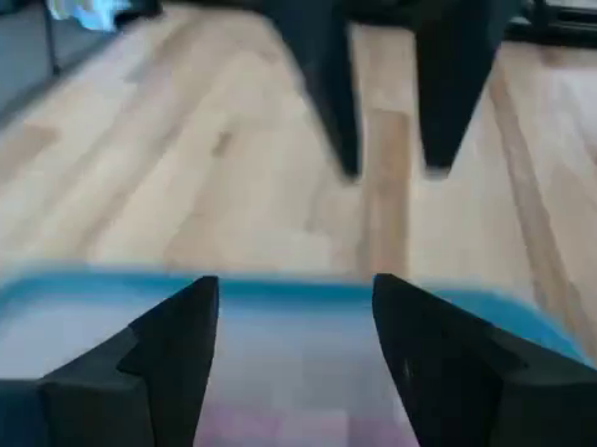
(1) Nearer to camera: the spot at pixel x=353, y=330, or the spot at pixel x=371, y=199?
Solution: the spot at pixel x=353, y=330
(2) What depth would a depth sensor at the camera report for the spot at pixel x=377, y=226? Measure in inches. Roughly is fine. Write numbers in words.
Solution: ten inches
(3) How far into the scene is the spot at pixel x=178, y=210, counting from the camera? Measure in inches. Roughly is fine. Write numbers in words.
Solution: ten inches
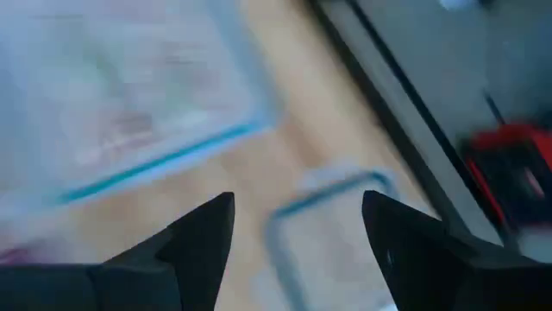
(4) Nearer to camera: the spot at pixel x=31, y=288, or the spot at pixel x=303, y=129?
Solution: the spot at pixel x=31, y=288
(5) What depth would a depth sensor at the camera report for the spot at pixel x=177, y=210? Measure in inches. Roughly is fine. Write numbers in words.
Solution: ten inches
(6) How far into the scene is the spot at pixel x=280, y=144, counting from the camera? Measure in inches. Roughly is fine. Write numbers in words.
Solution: twelve inches
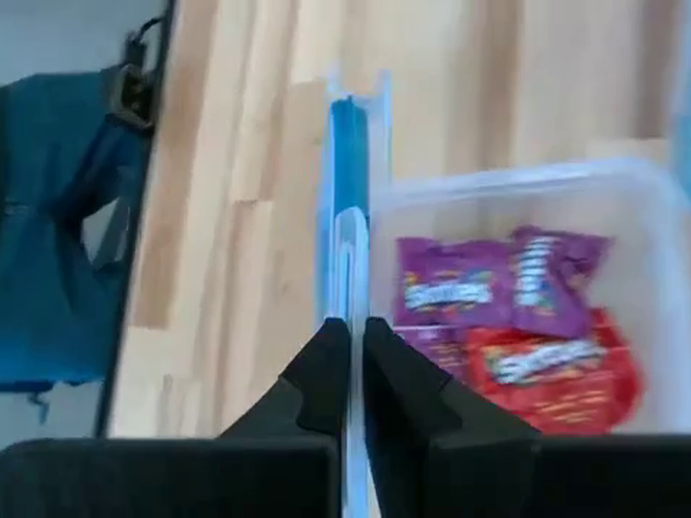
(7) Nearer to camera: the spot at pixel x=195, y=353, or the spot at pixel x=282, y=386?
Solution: the spot at pixel x=282, y=386
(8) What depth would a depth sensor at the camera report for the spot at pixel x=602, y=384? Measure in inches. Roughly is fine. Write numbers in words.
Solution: ten inches
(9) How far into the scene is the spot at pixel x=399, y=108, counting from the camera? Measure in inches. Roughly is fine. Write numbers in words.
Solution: fourteen inches
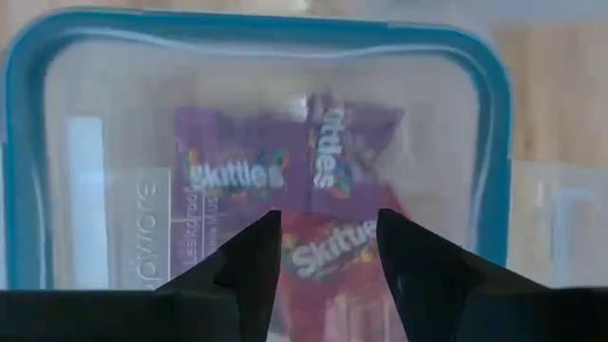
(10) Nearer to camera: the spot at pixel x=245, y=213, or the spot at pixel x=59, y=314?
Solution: the spot at pixel x=59, y=314
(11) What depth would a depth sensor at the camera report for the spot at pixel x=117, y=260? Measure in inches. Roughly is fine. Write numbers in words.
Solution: seven inches
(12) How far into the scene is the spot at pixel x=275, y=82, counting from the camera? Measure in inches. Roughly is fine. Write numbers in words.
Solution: seven inches
